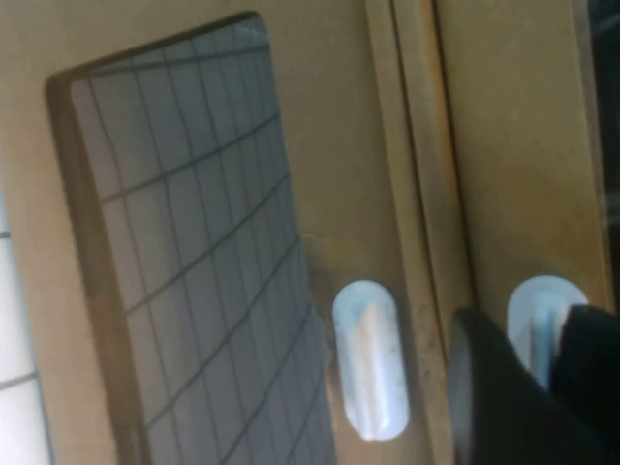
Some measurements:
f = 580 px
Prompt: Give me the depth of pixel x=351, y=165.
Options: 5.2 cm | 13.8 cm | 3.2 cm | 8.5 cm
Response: 13.8 cm

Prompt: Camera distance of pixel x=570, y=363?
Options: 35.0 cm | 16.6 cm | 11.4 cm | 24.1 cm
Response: 11.4 cm

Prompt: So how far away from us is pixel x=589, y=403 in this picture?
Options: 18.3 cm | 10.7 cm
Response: 10.7 cm

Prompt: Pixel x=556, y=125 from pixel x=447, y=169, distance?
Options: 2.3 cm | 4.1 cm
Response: 2.3 cm

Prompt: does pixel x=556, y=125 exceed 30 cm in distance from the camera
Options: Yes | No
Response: No

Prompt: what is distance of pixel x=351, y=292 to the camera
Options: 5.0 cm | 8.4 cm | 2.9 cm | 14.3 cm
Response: 14.3 cm

